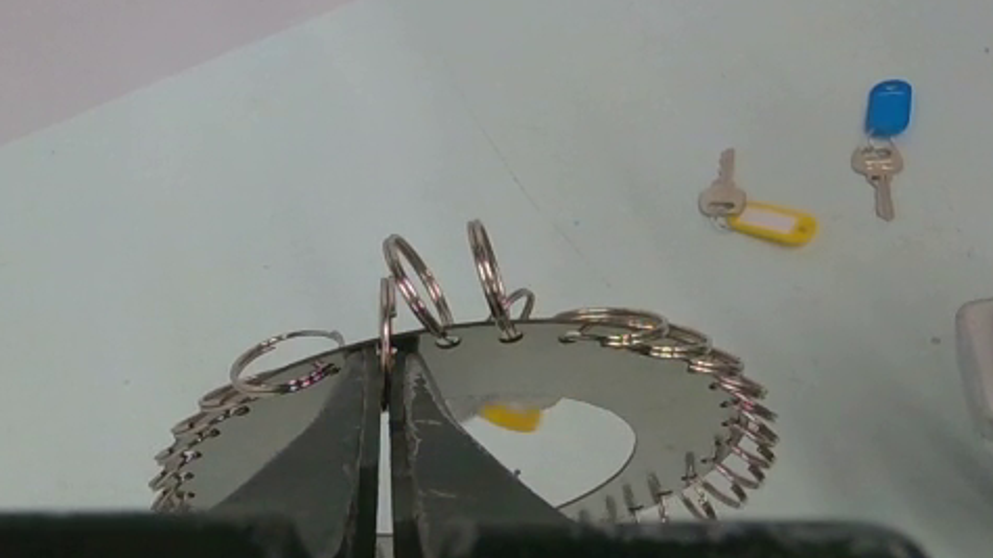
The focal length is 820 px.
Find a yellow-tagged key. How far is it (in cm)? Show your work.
Pixel: (776, 224)
Opposite edges: (738, 215), (815, 232)
Size in pixels = √((815 − 738)² + (232 − 215)²) = 79 px
Physical size ≈ 4.2 cm
Distance from the camera = focal length × physical size / size in pixels = 820 × 4.2 / 79 = 43.6 cm
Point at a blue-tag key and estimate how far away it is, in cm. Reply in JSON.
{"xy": [887, 99], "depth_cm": 48.6}
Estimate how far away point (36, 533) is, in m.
0.035
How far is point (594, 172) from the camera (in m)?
0.521
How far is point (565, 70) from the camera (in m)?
0.580
